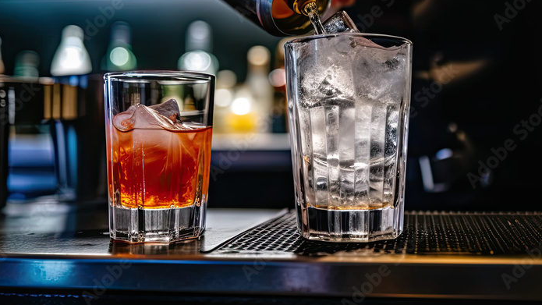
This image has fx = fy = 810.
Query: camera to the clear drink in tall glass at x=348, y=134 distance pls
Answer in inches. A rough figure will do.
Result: 23 inches from the camera.
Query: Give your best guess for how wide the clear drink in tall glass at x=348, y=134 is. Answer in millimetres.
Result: 81 millimetres, roughly.
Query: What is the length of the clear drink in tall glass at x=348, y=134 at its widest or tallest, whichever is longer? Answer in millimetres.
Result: Around 146 millimetres, longest side.
